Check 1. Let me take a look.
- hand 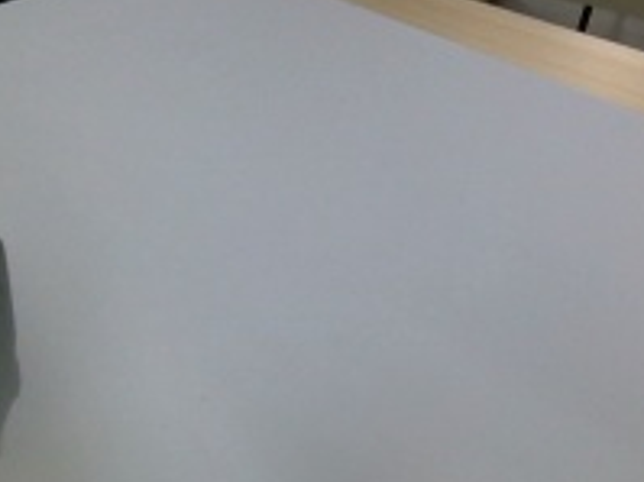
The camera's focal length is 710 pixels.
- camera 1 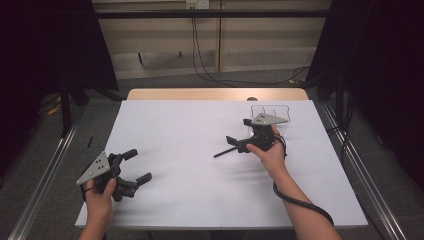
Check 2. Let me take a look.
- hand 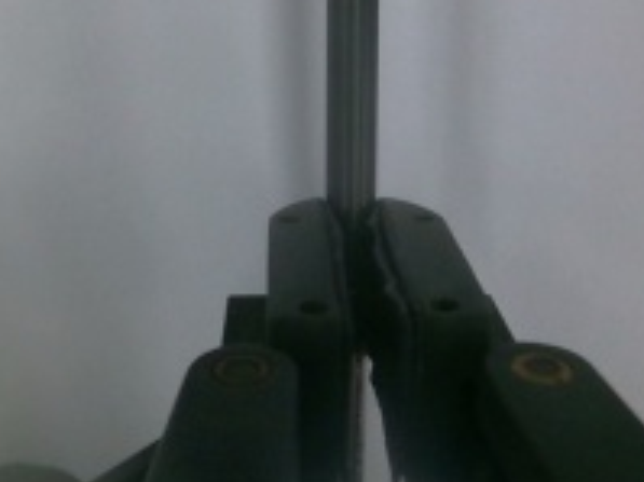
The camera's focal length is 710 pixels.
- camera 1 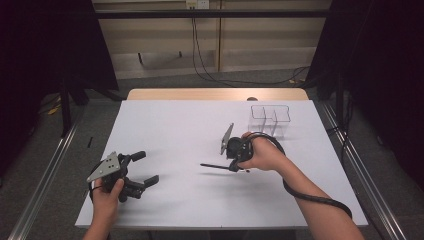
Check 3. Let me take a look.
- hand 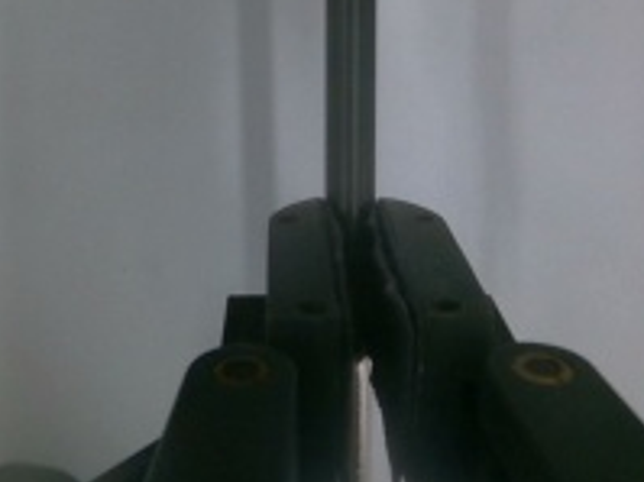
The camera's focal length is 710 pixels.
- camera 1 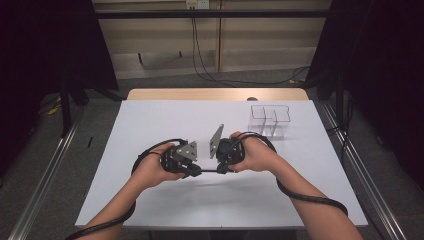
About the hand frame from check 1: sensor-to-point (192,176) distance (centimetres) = 28.8
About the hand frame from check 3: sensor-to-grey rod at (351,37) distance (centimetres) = 8.9
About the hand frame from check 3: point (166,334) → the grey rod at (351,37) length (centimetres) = 9.3
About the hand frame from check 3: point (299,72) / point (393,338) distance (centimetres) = 9.7
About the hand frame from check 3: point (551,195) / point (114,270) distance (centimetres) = 10.2
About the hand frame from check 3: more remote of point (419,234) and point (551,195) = point (551,195)
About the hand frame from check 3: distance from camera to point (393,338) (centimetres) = 7.8
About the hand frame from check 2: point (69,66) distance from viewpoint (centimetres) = 13.1
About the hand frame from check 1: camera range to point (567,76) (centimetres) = 37.8
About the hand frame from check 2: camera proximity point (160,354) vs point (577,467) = point (577,467)
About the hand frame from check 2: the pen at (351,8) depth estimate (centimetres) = 8.8
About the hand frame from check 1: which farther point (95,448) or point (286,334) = point (286,334)
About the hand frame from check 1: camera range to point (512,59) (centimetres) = 39.8
